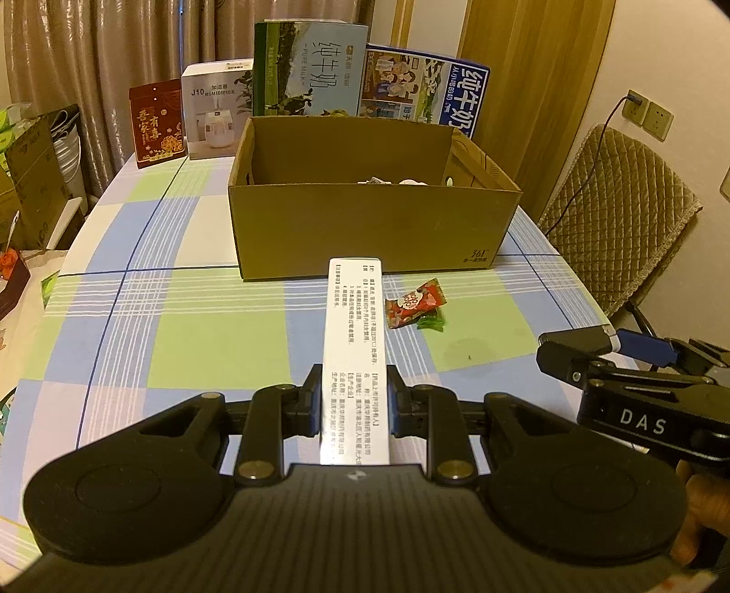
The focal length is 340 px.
Estimate the real-world distance between the red candy wrapper near 414,308 and the checked tablecloth near 182,329. Report lengths in cm. 26 cm
The humidifier box near 214,109 — depth, in cm? 53 cm
Check which of the red box near 157,121 and the checked tablecloth near 182,329 is farther from the camera. The red box
Hey, which is nearer the camera, the spot at 148,262 or the long white medicine box near 353,337? The long white medicine box near 353,337
